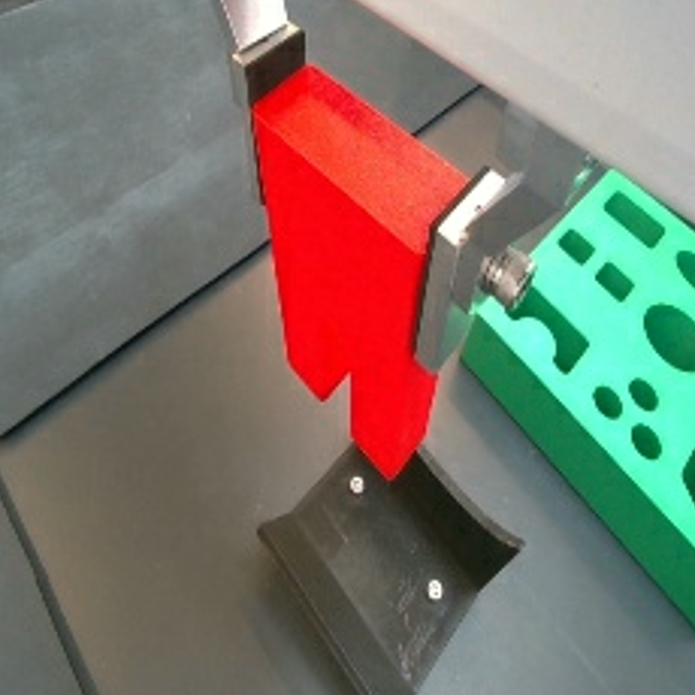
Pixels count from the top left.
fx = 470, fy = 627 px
What's the extra depth of the spot at pixel x=430, y=131 beyond the spot at pixel x=463, y=200?
Answer:
Depth difference is 0.449 m.
Please tell me whether the spot at pixel x=497, y=427 or the spot at pixel x=318, y=83 is farther from the camera.
Answer:
The more distant is the spot at pixel x=497, y=427.
Next, the distance between the spot at pixel x=352, y=536 and the spot at pixel x=430, y=131.
Answer:
~0.379 m
Give the depth of the spot at pixel x=74, y=448 relative to the camera.
Answer:
It's roughly 0.344 m from the lens.
What distance separates the spot at pixel x=58, y=104 from the spot at pixel x=74, y=448?
Answer:
roughly 0.200 m
Is the spot at pixel x=352, y=536 out past 0.23 m from the camera? Write 1 for yes and 0 for no.
Answer:
1
What's the distance to the spot at pixel x=58, y=104 from the camera position?
Answer:
Depth: 0.353 m.
